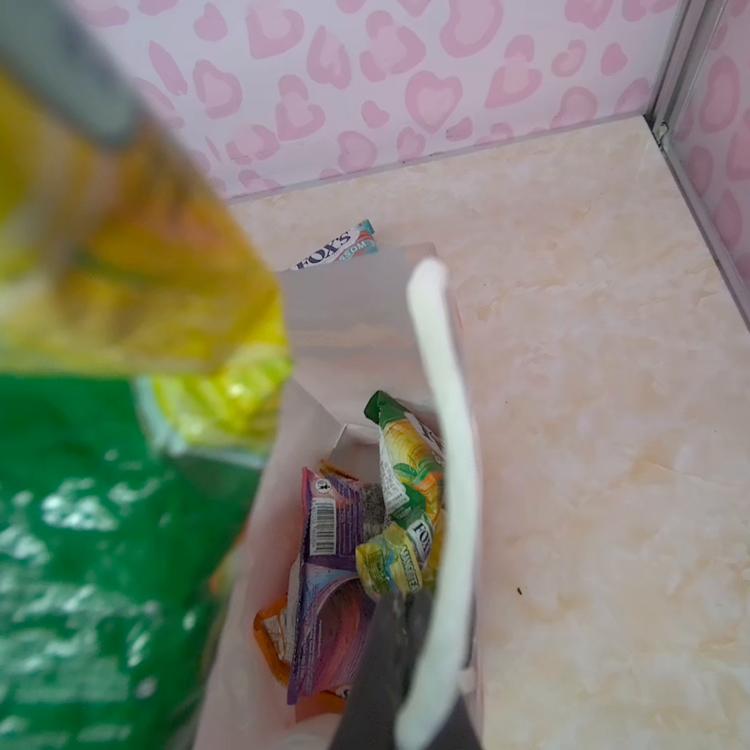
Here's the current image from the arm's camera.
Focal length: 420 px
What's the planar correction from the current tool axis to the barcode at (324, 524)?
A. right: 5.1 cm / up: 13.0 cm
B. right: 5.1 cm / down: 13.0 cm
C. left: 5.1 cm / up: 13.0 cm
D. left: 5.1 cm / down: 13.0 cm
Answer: D
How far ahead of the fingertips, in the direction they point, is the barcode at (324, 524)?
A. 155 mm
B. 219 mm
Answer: A
